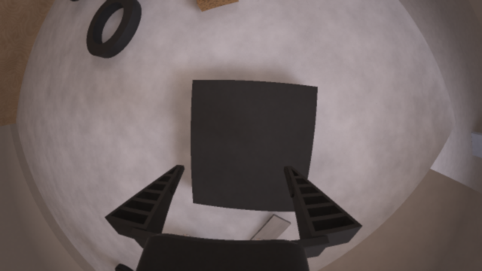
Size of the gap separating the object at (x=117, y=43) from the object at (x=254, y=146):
6 in
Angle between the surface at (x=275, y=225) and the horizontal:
0 degrees
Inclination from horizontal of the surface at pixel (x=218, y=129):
0 degrees
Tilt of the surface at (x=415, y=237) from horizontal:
90 degrees
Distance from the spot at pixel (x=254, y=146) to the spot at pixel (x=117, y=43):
10 in
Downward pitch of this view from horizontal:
80 degrees
